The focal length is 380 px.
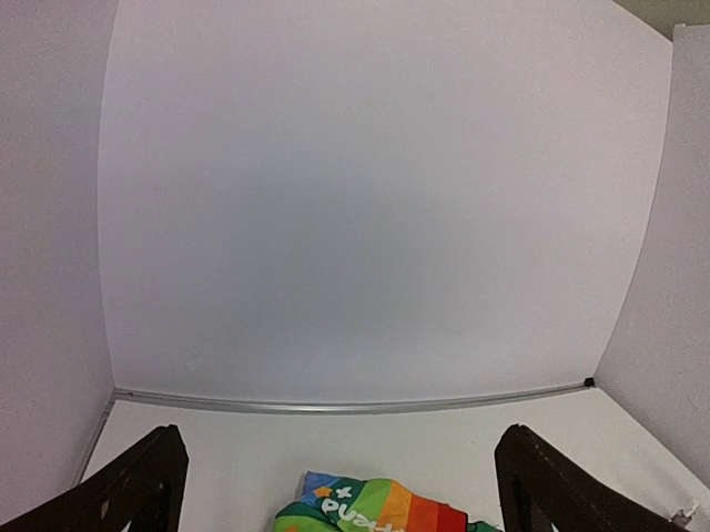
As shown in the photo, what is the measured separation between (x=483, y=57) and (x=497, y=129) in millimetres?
126

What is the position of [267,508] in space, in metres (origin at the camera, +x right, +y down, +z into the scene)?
(-0.105, 0.338, 0.430)

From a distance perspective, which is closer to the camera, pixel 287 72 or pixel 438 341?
pixel 287 72

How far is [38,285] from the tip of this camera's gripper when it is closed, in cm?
44.6

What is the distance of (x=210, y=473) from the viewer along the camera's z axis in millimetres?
467

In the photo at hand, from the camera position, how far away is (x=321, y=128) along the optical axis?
53.5 cm

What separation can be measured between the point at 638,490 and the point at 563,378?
390 millimetres

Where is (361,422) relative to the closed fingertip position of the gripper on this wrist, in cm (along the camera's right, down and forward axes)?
(2.8, 24.3, 54.5)

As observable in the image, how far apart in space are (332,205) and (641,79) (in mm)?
763

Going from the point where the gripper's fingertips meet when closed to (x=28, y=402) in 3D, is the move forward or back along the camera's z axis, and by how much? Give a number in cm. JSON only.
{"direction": "forward", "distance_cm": 21.5}

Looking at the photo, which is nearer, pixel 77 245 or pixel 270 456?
pixel 77 245

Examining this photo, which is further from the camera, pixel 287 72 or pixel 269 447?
pixel 269 447

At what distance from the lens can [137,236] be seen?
1.738 feet

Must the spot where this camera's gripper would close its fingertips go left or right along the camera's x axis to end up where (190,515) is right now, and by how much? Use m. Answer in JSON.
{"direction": "left", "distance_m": 0.203}

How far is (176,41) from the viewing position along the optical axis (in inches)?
17.63

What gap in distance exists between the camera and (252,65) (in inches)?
19.07

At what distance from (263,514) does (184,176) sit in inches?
19.30

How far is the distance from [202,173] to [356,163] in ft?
0.762

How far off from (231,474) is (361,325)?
1.085 ft

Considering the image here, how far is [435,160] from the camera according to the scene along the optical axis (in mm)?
583

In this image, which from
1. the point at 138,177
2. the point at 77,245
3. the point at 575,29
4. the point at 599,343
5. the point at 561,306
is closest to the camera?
the point at 77,245

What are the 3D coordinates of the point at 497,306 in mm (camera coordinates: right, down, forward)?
(300, 94, 701)

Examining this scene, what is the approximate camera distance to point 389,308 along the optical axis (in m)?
0.654

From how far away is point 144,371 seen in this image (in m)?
0.605

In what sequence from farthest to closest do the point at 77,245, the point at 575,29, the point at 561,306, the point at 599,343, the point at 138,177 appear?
1. the point at 599,343
2. the point at 561,306
3. the point at 575,29
4. the point at 138,177
5. the point at 77,245

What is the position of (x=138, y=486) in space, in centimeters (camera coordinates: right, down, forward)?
(-4.9, 5.3, 6.9)

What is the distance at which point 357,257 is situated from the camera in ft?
2.008
